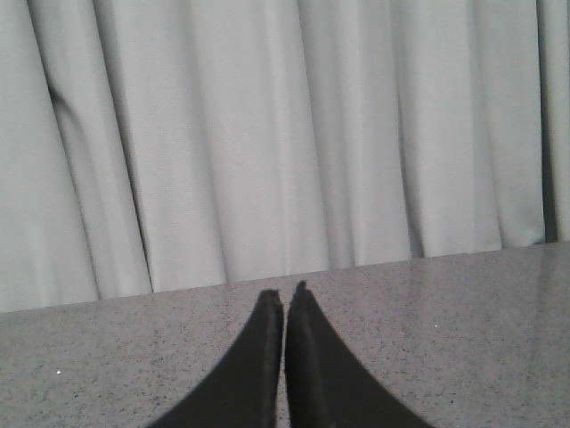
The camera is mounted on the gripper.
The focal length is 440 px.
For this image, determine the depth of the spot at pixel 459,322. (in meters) 0.501 metres
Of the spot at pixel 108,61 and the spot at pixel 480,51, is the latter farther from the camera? yes
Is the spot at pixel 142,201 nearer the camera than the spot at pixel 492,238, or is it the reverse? the spot at pixel 142,201
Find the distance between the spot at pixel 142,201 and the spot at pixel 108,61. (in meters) 0.188 metres
